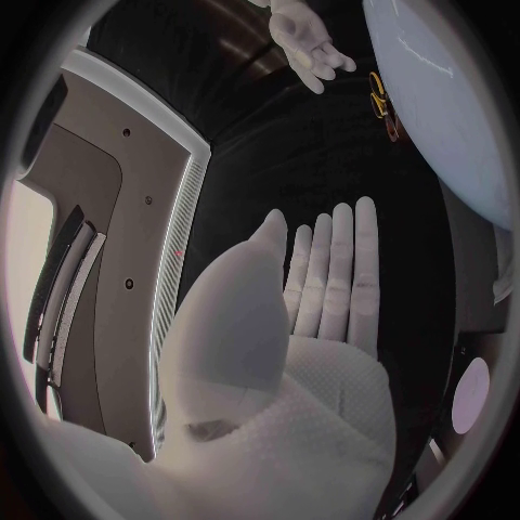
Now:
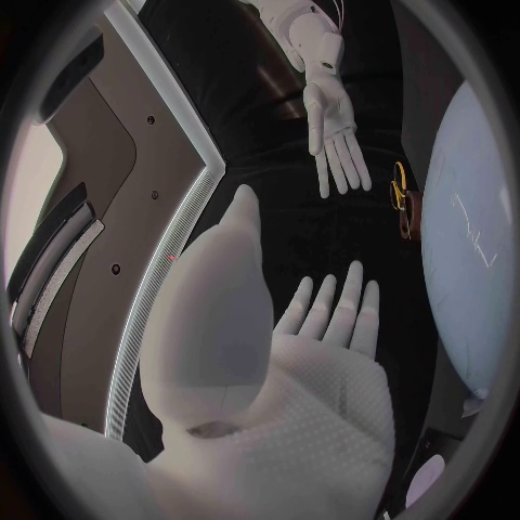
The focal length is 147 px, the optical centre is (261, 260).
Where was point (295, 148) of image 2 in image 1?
[273, 105]
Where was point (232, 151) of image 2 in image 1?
[213, 129]
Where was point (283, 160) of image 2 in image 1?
[265, 120]
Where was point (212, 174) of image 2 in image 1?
[199, 160]
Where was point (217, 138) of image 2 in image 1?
[195, 123]
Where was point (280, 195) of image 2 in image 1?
[268, 153]
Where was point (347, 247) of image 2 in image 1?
[344, 181]
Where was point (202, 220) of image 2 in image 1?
[199, 206]
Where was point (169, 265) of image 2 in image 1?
[178, 261]
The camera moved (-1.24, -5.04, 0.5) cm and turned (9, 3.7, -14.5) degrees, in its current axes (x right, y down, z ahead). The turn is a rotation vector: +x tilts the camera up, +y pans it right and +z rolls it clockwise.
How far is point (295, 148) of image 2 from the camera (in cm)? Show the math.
Match in image 1: (273, 105)
Lens distortion: too large to triangulate
Estimated depth: about 113.2 cm
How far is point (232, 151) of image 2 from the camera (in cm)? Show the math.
Match in image 1: (213, 129)
Lens distortion: too large to triangulate
Estimated depth: about 140.8 cm
